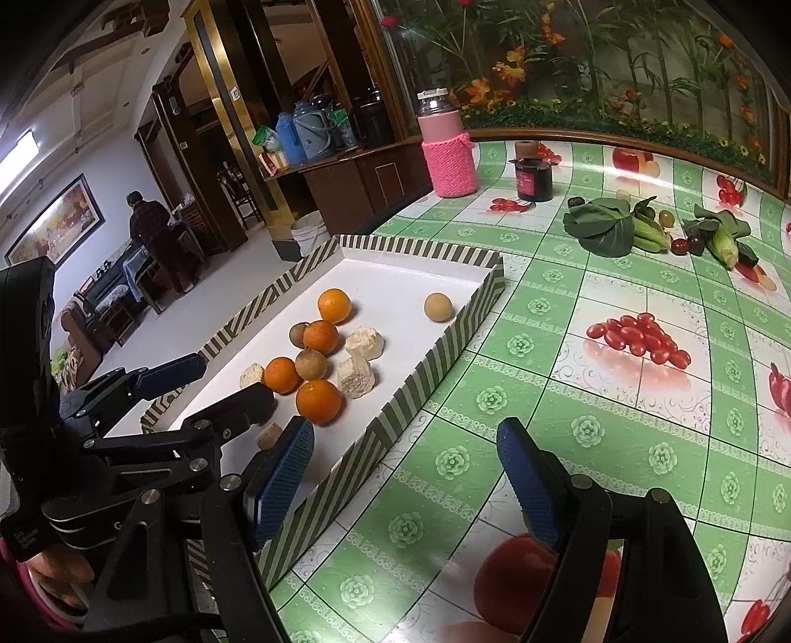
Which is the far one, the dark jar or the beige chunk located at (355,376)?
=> I'd go with the dark jar.
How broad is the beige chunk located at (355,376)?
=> About 2.8cm, judging by the image.
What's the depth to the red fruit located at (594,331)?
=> Roughly 20.8cm.
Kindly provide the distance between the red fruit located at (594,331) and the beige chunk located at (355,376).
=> I get 18.9cm.
